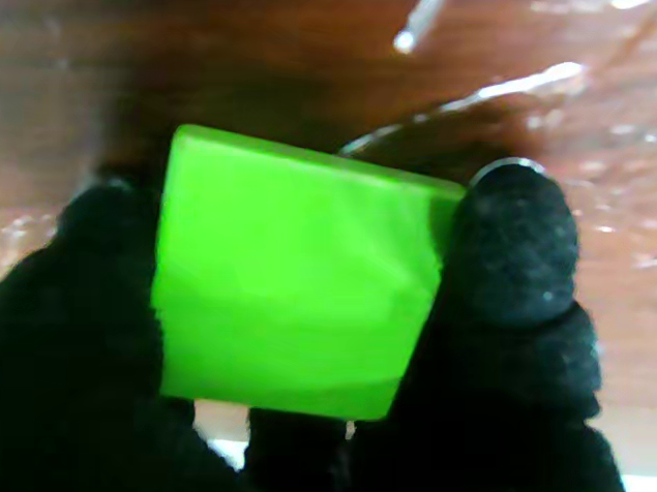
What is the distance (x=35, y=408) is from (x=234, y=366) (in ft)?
0.155

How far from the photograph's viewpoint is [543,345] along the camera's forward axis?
0.275ft

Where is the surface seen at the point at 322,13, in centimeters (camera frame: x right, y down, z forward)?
(-0.1, -2.7, 6.6)

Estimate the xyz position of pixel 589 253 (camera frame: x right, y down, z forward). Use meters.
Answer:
(0.047, 0.002, 0.109)

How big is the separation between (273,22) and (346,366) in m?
0.063

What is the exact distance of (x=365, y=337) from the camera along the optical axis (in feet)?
0.340

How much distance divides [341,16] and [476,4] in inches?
0.58

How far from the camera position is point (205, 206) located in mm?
89

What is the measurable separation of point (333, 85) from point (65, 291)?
46mm

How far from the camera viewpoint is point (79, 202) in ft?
0.292

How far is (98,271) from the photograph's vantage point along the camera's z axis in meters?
0.078

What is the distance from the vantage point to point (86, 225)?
3.36 inches

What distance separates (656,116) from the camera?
78 millimetres

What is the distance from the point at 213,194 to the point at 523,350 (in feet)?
0.168

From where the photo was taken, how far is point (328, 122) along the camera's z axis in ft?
0.268

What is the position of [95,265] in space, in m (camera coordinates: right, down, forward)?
(-0.034, 0.003, 0.079)

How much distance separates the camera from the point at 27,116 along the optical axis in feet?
0.273

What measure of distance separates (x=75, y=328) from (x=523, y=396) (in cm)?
6.3

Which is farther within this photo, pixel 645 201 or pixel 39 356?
pixel 645 201
